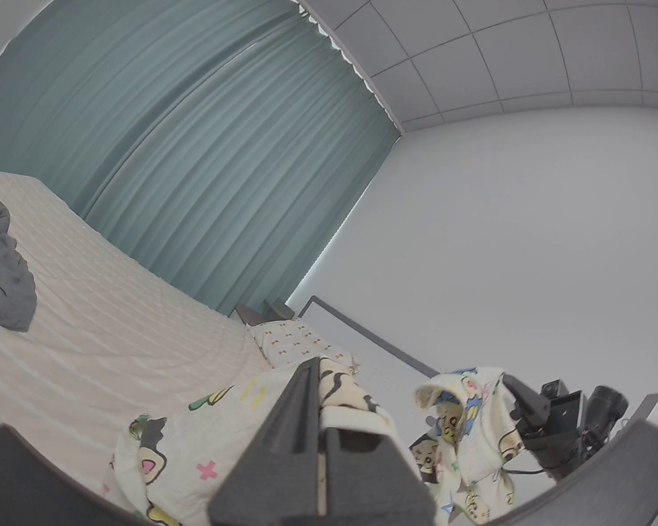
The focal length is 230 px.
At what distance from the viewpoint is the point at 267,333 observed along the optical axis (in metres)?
1.360

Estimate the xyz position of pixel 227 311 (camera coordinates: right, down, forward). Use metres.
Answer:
(-0.808, 0.401, 1.730)

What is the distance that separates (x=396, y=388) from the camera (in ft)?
3.173

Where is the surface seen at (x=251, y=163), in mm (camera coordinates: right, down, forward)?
(-582, -744, 1565)

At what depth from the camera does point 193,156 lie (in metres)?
1.323

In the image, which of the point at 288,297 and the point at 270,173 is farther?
the point at 288,297

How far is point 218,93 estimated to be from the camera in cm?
128.2

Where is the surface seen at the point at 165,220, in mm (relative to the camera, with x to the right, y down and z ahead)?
(-1112, -274, 1323)

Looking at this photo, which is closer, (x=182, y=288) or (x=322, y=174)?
(x=182, y=288)

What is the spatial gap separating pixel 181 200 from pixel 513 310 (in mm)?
1979

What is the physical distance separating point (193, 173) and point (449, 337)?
180.5cm

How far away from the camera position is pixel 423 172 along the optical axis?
1.757 metres

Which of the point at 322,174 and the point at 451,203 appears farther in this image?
the point at 322,174

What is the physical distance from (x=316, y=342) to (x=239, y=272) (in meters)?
0.832

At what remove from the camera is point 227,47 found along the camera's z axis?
118.9cm

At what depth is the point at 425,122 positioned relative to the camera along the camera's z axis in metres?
2.030

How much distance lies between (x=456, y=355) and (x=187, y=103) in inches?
85.04

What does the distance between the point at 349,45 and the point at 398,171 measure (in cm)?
134.9

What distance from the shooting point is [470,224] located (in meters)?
1.209

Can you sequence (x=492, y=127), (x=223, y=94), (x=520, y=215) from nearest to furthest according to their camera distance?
1. (x=520, y=215)
2. (x=223, y=94)
3. (x=492, y=127)

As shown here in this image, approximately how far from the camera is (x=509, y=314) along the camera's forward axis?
32.74 inches

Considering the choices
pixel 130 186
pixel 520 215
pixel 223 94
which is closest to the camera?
pixel 520 215

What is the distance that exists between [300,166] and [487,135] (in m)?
1.579
